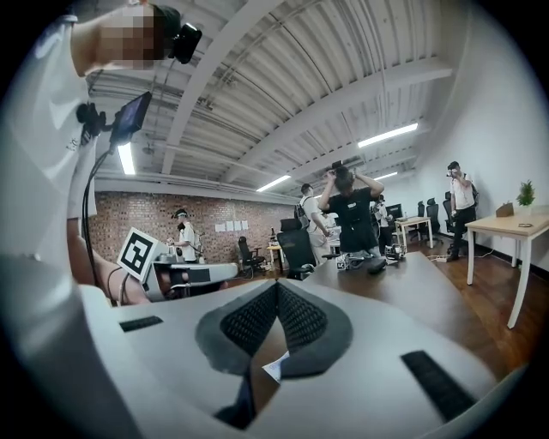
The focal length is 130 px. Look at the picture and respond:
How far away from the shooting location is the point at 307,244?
165.3 cm

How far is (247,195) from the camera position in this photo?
450.5cm

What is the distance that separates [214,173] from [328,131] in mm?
3171

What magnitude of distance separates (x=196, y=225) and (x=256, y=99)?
313.2 centimetres

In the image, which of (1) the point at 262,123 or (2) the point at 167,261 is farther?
(1) the point at 262,123

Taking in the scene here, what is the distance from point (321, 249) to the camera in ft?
6.243

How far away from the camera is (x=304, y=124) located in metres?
1.804

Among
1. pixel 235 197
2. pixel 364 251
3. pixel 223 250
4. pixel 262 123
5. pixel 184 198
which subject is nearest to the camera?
pixel 364 251

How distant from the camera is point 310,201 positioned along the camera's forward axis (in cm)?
200.1

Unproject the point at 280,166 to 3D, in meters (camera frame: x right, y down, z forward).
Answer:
(0.154, -1.476, 3.713)

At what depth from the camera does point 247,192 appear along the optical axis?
4.359m

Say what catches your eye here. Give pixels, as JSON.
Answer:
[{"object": "pack", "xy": [276, 367]}]

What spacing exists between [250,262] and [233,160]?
2.704 meters

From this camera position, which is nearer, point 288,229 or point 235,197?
point 288,229

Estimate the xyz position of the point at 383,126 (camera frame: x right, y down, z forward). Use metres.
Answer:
(2.394, -1.993, 2.021)

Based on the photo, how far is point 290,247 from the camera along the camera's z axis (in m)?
1.525

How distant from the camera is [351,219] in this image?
3.419 ft

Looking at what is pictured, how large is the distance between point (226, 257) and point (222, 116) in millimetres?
3453
